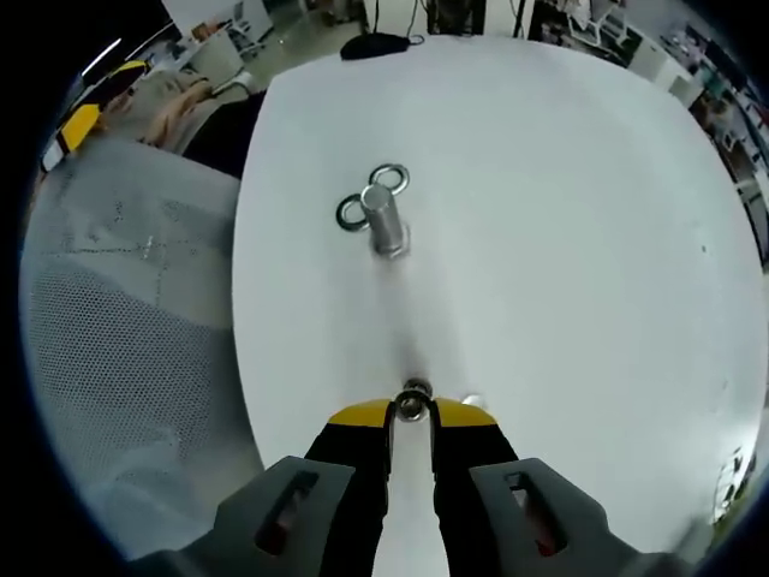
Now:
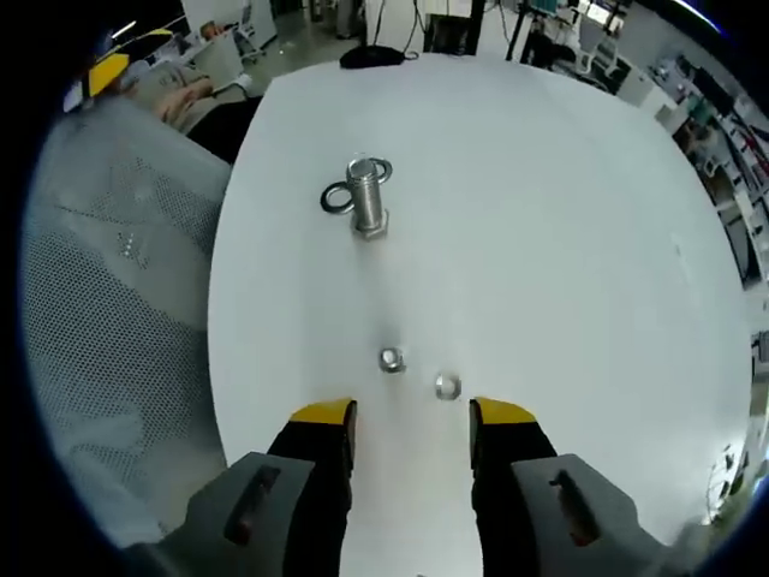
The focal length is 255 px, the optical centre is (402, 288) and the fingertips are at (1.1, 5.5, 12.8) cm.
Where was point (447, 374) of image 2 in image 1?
[468, 386]
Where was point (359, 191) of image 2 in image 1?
[377, 220]
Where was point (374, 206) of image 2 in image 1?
[393, 226]
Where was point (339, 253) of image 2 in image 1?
[358, 270]
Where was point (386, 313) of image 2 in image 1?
[408, 331]
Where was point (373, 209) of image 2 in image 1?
[392, 230]
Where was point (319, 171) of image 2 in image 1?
[330, 181]
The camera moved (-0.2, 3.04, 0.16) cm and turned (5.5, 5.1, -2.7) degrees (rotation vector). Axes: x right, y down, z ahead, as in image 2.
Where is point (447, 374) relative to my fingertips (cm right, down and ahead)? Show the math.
In image 1: (468, 386)
Lens distortion: too large to triangulate
Depth by eye ≈ 16.1 cm
Right of the camera ≈ 3.0 cm
Down from the camera ≈ 5.8 cm
Offset = (right, down, depth) - fingertips = (3.0, 5.8, 16.1) - (1.1, 5.5, 12.8) = (1.9, 0.3, 3.3) cm
Between the fingers? no
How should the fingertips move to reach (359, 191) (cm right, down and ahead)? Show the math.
In image 1: (377, 220)
Lens distortion: small
With the camera's turn undone = (377, 220) rotated by (-5.5, -5.1, 2.7) degrees = (357, 243)
Shift in y = 243 - 191 = 52 px
Pixels from centre = 243 - 288 = -45 px
Depth = (focal length · move down - pixels from centre · move ahead) / shift = (255 · 3.04 - (-45) · 0.16) / 52 = (775.2 - (-7.2)) / 52 = 782.4 / 52 = 15.0 cm
Right of the camera ≈ -2.7 cm
Down from the camera ≈ -6.1 cm
Offset = (right, down, depth) - fingertips = (-2.7, -6.1, 15.0) - (1.1, 5.5, 12.8) = (-3.8, -11.6, 2.2) cm
Between the fingers? no
